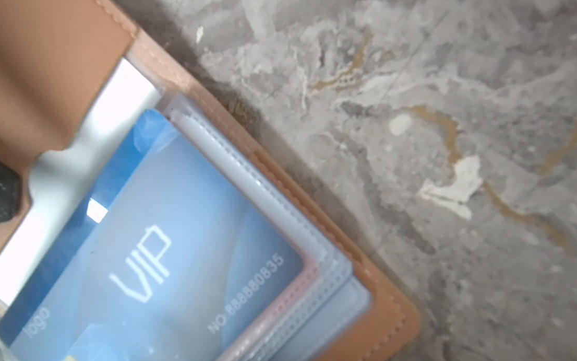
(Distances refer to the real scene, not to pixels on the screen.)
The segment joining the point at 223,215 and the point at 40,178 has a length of 6.2 cm.
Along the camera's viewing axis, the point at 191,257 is 8.6 cm out.
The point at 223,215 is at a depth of 8.5 cm.
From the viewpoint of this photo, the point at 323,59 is 9.3 cm away.
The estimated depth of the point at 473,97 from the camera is 8.8 cm.
